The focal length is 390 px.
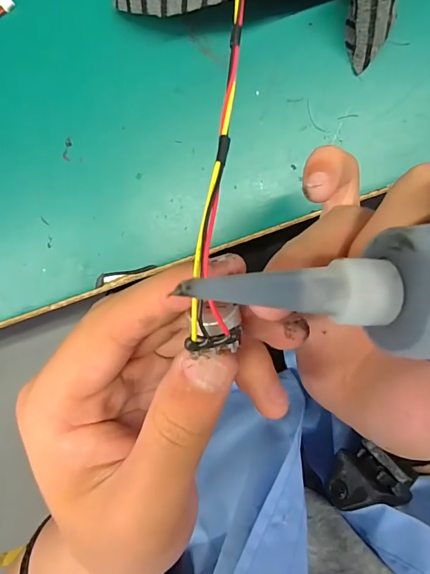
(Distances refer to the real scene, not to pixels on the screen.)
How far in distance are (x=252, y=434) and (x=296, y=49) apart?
0.276 metres

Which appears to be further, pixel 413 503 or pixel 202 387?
pixel 413 503

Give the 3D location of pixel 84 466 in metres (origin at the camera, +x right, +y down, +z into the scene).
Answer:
(-0.042, 0.057, 0.130)

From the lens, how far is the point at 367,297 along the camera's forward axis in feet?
0.258

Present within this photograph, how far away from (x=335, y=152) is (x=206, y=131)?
116 mm

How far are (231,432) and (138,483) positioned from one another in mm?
209

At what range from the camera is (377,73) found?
0.221 metres

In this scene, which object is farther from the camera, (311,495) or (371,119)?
(311,495)

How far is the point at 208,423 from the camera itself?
119 millimetres

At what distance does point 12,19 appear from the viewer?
0.227 meters

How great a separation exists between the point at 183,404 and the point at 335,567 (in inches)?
7.82

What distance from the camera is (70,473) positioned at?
0.129m

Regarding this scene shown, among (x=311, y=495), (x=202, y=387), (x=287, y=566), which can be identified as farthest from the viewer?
(x=311, y=495)

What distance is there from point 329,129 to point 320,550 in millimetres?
258

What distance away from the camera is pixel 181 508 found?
12.5 centimetres

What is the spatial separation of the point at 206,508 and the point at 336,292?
26.0cm

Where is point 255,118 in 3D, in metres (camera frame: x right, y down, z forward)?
(0.026, -0.105, 0.229)

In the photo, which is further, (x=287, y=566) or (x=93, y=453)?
(x=287, y=566)

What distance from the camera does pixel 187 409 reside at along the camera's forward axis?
0.116 m

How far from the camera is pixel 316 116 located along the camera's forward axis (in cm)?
22.7

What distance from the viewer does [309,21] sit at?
0.713 ft

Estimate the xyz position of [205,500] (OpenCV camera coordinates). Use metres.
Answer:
(-0.005, 0.151, 0.290)

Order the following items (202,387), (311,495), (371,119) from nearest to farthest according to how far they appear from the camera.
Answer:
(202,387)
(371,119)
(311,495)
